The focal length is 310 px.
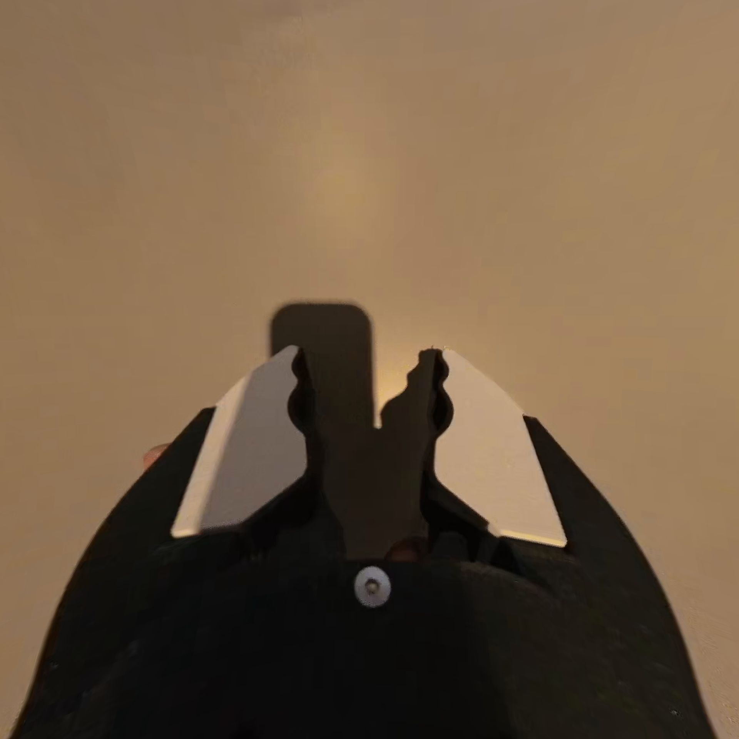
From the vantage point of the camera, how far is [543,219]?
15.5 cm

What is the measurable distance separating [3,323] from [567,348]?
0.267 m

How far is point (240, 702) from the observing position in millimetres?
39

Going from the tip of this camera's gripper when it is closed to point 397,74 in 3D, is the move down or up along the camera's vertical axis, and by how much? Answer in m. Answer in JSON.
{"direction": "up", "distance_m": 0.144}

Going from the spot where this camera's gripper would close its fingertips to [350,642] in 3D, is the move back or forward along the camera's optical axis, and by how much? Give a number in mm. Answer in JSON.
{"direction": "back", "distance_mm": 100}

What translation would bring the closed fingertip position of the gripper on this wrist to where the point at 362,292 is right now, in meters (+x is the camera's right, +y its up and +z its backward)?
(-0.004, 0.029, -0.006)

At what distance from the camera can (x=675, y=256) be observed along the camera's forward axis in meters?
0.154

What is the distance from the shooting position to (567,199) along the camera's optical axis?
0.513 feet

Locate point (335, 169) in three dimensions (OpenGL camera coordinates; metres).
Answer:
(-0.017, 0.100, -0.155)

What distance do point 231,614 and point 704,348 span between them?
0.216 meters

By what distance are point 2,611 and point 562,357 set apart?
10.87 inches

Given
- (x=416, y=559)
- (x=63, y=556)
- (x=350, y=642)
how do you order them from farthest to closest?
1. (x=63, y=556)
2. (x=416, y=559)
3. (x=350, y=642)

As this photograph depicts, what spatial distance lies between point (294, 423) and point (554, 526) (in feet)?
0.219

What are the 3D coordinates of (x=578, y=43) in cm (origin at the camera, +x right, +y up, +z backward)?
(11.0, 17.2, -16.3)

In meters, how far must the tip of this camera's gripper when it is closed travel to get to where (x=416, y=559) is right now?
0.085

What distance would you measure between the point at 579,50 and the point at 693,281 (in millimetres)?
134

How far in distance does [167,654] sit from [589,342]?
0.589ft

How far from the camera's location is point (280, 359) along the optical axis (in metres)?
0.114

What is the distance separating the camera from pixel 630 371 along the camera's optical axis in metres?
0.149

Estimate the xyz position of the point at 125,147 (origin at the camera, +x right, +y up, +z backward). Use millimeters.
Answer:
(-121, 110, -154)

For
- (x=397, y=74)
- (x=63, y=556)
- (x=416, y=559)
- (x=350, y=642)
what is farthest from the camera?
(x=397, y=74)

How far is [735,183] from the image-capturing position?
158 mm

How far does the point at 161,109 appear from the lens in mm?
156

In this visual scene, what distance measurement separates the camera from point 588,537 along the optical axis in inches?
2.44

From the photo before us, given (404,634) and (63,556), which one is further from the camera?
(63,556)

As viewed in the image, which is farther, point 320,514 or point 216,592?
point 320,514

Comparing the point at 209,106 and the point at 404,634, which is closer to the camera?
the point at 404,634
